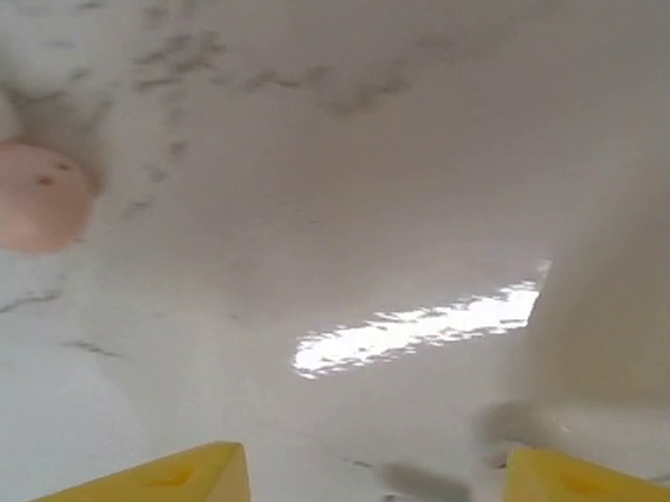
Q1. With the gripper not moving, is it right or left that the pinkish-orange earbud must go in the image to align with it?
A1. Right.

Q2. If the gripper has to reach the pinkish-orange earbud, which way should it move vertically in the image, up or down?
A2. Up.

